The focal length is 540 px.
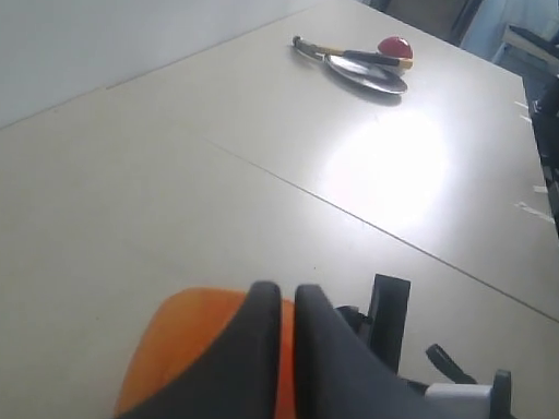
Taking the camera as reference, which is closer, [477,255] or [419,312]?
[419,312]

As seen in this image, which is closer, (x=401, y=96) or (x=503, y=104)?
(x=401, y=96)

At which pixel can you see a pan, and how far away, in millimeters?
(364, 71), 1156 millimeters

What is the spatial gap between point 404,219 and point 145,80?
1.404 ft

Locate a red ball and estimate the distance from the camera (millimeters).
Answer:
(395, 45), 1258 millimeters

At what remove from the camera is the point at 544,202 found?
95.1 cm

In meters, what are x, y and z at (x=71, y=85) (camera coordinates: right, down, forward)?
(-0.253, -0.151, 0.666)

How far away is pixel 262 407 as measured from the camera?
0.239ft

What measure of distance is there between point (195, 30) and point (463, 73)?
2.979 feet

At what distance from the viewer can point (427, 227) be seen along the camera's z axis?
741 mm

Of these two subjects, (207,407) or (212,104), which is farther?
(212,104)

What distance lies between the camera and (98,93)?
2.381ft

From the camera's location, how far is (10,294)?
0.434 m

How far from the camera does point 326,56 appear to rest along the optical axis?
3.783 ft

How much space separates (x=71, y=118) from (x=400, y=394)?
0.653 metres

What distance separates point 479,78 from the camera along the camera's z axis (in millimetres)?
1539

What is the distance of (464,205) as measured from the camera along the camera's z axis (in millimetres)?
833

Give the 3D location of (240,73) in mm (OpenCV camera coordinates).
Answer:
(-68, -240, 948)

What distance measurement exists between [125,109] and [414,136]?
534 mm
